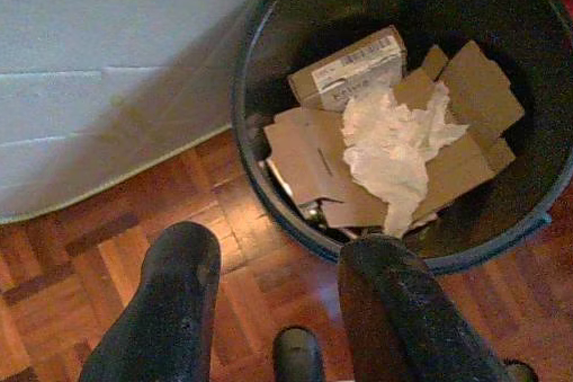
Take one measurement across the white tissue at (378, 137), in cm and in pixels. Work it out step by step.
True size ~ 10.1 cm
Edges: (343, 117), (424, 164)
Size in pixels = sqrt((424 - 343)**2 + (164 - 117)**2) = 94 px
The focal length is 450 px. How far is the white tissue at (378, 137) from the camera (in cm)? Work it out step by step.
Depth = focal length * true size / size in pixels = 450 * 10.1 / 94 = 48.4 cm
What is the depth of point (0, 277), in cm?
68.7
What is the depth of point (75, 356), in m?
0.67
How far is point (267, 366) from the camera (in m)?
0.64
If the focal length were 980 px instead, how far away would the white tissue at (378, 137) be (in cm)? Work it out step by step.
Depth = focal length * true size / size in pixels = 980 * 10.1 / 94 = 105.3 cm
